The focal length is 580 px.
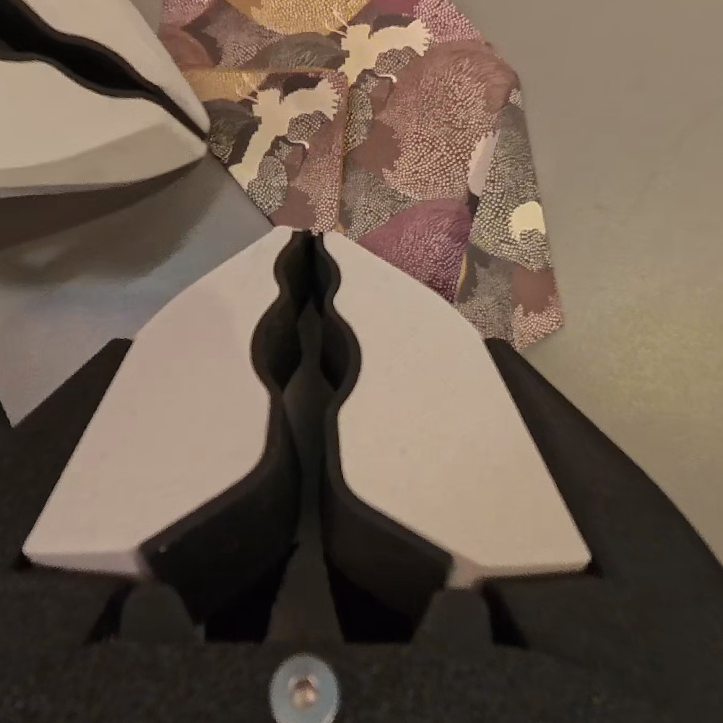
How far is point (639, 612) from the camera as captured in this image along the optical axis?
6.6 cm

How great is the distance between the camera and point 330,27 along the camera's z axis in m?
0.141

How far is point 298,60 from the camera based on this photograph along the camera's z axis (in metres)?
0.142

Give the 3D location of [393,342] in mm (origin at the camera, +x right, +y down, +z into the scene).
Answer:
(4, -4, 95)

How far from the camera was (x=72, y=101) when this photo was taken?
0.341 feet

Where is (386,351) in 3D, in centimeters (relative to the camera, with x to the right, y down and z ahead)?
(0.3, -0.3, 9.3)

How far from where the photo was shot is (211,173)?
0.472 ft

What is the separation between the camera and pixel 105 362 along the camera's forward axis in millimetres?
86

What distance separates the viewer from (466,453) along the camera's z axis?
7.9 centimetres

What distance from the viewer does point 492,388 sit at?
0.089 m

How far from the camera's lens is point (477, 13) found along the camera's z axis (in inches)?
5.53
